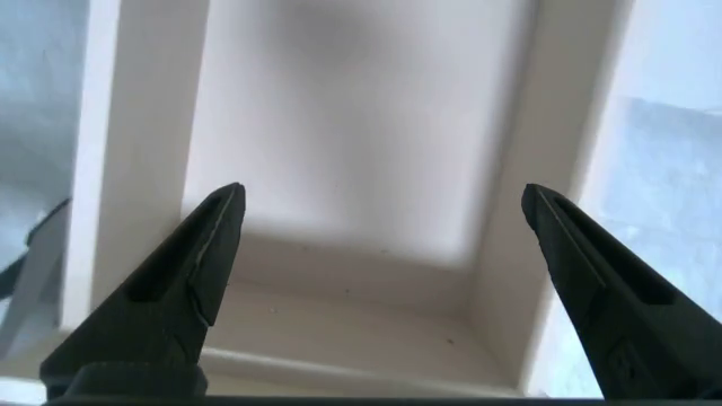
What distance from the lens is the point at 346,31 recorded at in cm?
37.4

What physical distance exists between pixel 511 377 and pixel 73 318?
1.049ft

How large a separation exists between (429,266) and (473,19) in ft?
0.853

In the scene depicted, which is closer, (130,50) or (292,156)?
(130,50)

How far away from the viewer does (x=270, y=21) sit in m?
0.370

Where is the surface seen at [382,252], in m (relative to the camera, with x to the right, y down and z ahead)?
(0.024, 0.053, 0.402)

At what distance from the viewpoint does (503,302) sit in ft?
1.080

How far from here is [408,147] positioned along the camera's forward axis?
0.398 metres

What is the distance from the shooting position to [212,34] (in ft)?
1.189

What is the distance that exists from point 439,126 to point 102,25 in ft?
0.981

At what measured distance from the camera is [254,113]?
1.256ft

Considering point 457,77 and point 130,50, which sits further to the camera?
point 457,77

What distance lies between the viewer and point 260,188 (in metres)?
0.388

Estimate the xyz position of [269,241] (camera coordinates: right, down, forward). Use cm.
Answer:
(-9.7, 4.1, 39.1)

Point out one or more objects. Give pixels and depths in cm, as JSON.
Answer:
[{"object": "drawer floor", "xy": [361, 124], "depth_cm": 39.2}]

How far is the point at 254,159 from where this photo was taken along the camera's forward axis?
0.387 metres

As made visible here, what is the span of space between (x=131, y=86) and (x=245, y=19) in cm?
14.9
